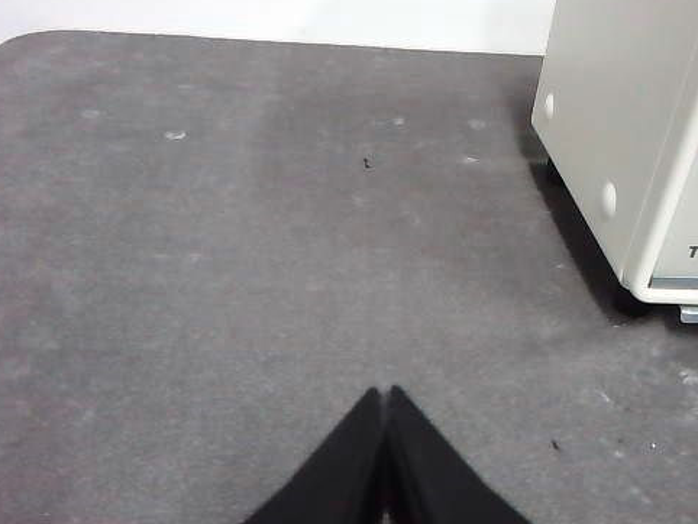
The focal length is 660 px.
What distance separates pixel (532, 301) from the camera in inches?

Depth: 13.6 inches.

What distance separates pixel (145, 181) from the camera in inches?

Depth: 17.1 inches.

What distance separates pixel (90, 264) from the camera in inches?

Depth: 14.1 inches.

